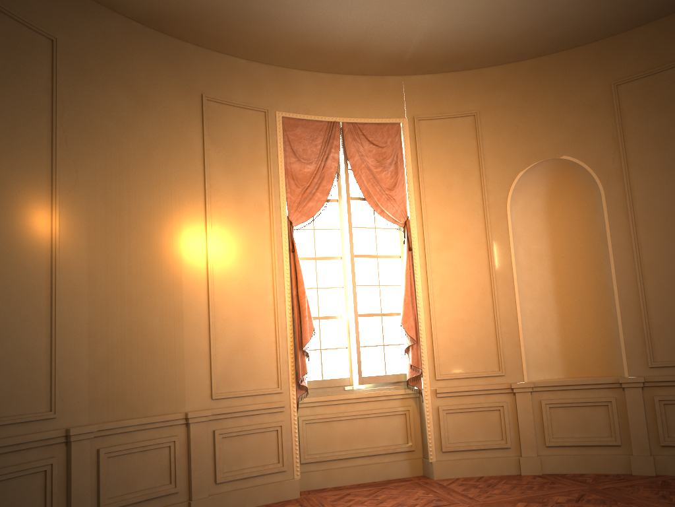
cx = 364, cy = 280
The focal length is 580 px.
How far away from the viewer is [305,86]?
6.11 metres

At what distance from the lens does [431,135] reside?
6305mm

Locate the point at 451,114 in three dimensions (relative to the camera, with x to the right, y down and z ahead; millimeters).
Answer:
(942, -1788, 6305)

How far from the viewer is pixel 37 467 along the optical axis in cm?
386

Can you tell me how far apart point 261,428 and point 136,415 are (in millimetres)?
1159

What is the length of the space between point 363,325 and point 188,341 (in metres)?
1.81

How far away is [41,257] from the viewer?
409 centimetres

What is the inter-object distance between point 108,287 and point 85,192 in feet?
2.44

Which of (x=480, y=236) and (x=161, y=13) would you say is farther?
(x=480, y=236)

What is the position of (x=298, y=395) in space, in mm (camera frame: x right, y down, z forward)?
(-640, 1112, 5649)

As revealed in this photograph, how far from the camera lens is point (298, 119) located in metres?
6.03

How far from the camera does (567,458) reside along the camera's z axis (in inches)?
223

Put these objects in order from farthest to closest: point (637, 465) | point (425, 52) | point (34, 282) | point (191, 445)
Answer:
1. point (425, 52)
2. point (637, 465)
3. point (191, 445)
4. point (34, 282)

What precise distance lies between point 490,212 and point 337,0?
255cm

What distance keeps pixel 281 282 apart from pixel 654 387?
3640 mm

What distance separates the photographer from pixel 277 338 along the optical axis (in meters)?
5.55

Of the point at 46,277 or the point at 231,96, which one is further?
the point at 231,96

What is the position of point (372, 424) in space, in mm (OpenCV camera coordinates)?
(78, 1472, 6002)

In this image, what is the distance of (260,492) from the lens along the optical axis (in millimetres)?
5220

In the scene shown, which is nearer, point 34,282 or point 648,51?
point 34,282

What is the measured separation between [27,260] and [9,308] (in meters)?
0.36

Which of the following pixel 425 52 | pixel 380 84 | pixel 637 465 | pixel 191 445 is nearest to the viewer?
pixel 191 445

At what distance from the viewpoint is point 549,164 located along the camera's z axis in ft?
20.2
